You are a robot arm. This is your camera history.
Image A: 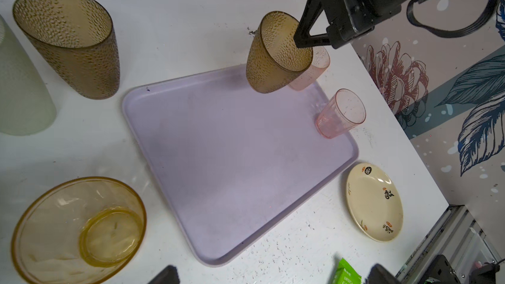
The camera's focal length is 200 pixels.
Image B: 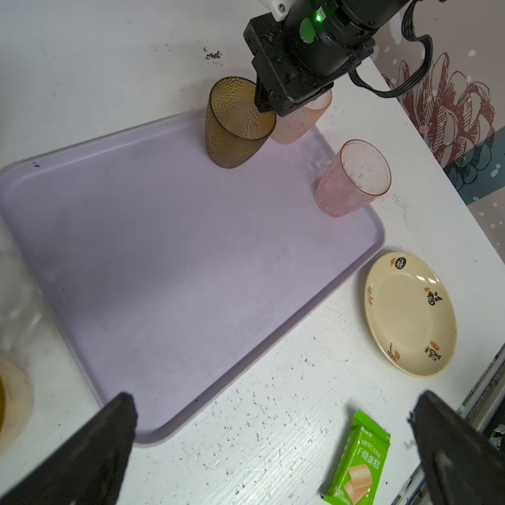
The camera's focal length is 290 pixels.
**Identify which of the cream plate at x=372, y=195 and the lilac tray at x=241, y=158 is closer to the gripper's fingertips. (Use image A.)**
The lilac tray

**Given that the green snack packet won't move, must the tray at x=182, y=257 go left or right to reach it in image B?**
Right

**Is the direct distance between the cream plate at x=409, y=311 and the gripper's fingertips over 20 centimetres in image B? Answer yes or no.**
Yes

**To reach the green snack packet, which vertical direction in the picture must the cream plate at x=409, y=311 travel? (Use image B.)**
Down

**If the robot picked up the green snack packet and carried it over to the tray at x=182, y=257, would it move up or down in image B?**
Up

